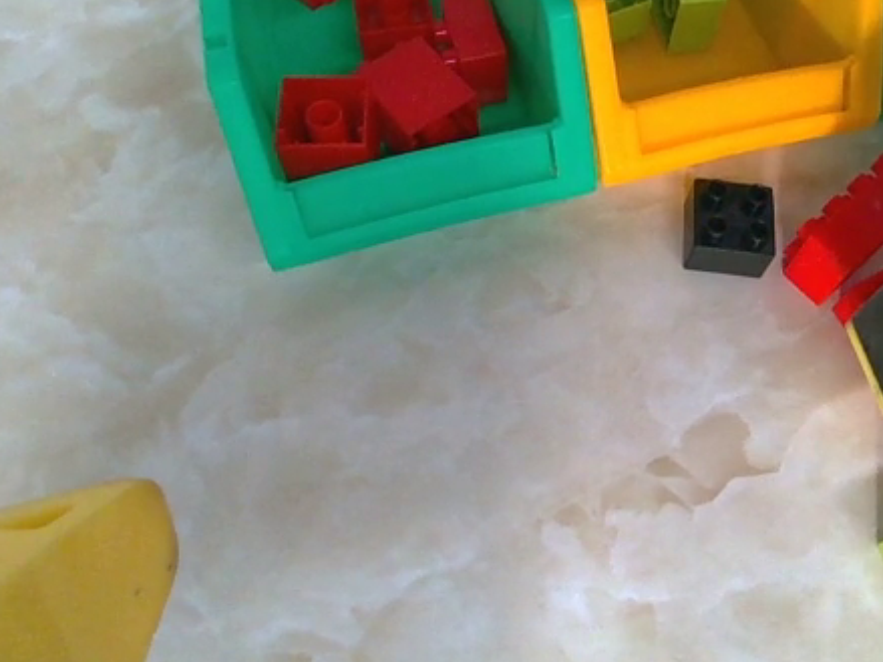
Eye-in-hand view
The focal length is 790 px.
Seen from the wrist camera, the green bin @ (234, 13) sits off the gripper axis vertically, at 24 mm up.
I need to move sideways to line up with the green bin @ (234, 13), and the move is 111 mm to the left.
The green bin @ (234, 13) has a depth from the camera of 263 mm.
